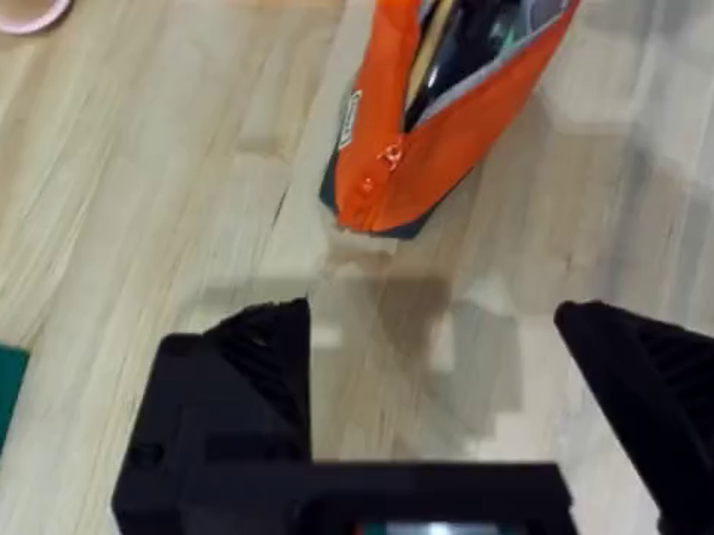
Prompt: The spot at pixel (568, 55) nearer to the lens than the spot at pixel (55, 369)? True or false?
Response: False

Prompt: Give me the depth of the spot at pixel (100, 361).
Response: About 14.7 inches

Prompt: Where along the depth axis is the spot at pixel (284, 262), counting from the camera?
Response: About 15.4 inches

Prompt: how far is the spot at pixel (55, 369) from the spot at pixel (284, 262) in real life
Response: About 7.1 inches

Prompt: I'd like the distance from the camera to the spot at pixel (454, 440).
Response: About 14.8 inches

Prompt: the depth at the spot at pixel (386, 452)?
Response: About 14.7 inches

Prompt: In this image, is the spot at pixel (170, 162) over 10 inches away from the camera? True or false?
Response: True

